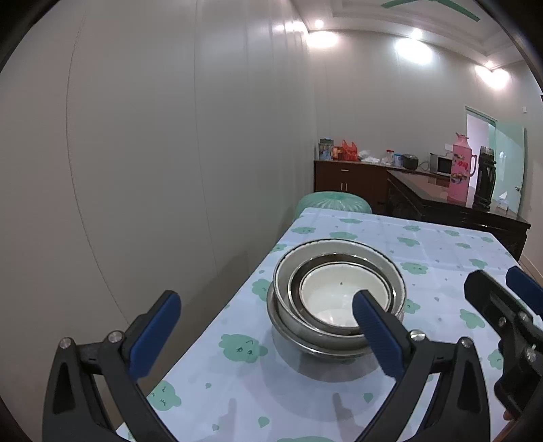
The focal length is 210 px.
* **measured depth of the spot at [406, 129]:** 219 centimetres
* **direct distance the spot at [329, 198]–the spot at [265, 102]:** 73 centimetres
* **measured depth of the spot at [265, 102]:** 97 centimetres
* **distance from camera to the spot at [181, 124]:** 48 centimetres
